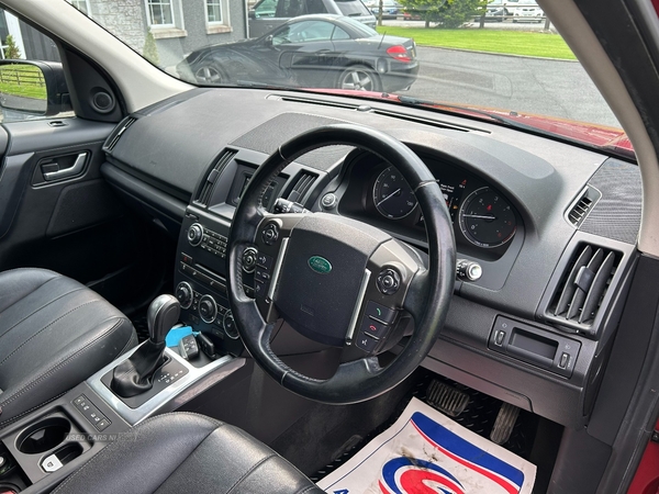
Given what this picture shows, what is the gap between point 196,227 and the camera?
67.8 inches

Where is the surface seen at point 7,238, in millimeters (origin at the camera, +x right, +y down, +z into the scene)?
(-1204, -31, 2125)

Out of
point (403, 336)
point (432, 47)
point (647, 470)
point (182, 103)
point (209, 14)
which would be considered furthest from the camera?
point (209, 14)

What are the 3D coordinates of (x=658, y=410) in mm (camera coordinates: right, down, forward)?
(763, 378, 1319)

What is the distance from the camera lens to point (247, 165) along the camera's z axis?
5.81ft

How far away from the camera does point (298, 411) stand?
6.06 ft

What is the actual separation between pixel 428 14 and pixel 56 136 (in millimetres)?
1451

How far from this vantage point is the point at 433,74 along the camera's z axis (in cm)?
202

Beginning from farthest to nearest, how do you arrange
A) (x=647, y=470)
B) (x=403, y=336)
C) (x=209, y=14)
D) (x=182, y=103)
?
(x=209, y=14), (x=182, y=103), (x=647, y=470), (x=403, y=336)

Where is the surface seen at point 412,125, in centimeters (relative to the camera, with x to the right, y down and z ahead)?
(26, -38, 178)

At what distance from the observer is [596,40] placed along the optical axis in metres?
0.64

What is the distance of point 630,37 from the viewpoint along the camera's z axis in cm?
63

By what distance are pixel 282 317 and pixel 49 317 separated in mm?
807

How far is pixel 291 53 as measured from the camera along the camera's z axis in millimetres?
2406

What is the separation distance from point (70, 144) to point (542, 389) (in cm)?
190

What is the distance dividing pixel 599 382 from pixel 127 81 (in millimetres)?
2035

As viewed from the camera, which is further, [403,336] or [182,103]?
[182,103]

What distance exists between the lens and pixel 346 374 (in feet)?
3.64

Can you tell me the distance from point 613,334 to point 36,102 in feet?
7.53

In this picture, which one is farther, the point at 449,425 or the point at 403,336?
the point at 449,425

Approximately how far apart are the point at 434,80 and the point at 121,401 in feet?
4.75

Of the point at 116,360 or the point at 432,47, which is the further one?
the point at 432,47

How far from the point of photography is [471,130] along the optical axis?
1682 mm
